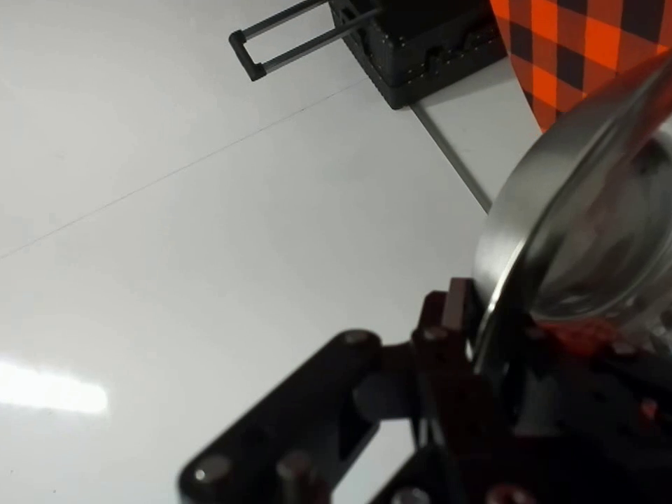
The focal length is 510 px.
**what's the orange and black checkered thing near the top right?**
a checkered cloth

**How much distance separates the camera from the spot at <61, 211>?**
5.1 ft.

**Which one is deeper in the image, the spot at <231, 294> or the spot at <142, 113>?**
the spot at <142, 113>

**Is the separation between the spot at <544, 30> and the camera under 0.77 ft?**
no

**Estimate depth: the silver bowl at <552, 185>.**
It's 0.4 ft away.

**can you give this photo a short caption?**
gripper with a shiny bowl above a white floor

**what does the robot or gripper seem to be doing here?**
holding a metal bowl

